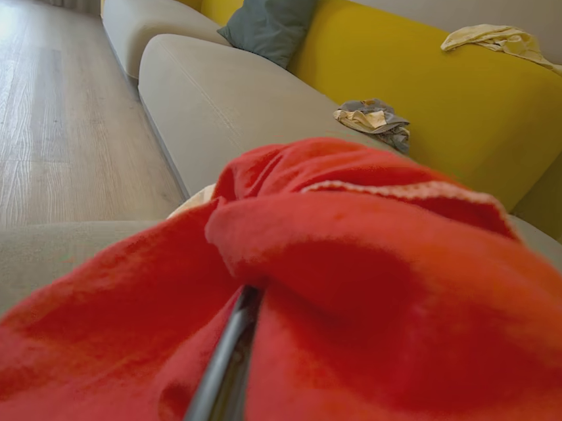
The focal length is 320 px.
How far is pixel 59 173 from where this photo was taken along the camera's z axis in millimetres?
899

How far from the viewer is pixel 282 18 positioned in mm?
1227

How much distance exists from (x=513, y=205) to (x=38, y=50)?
2096 millimetres

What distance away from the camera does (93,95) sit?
1345 millimetres

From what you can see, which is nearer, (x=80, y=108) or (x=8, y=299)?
(x=8, y=299)

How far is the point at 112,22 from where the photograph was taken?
1702 millimetres

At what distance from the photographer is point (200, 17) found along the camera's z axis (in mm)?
1607

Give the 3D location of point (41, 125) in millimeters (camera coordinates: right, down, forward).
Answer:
(-789, -281, 1057)

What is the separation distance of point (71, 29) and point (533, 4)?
7.838 feet

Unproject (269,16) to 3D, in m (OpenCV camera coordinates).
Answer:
(-0.046, -0.751, 1.247)

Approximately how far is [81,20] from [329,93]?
2.156m

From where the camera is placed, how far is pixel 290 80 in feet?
3.450

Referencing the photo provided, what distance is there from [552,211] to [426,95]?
1.515 feet

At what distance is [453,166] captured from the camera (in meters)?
0.798

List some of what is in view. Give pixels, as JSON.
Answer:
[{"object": "bright-red soft fabric clothing", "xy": [356, 284]}]

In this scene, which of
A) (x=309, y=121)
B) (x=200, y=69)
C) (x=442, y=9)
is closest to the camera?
(x=309, y=121)

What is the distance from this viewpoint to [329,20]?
1154 mm

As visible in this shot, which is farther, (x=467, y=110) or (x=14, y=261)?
(x=467, y=110)
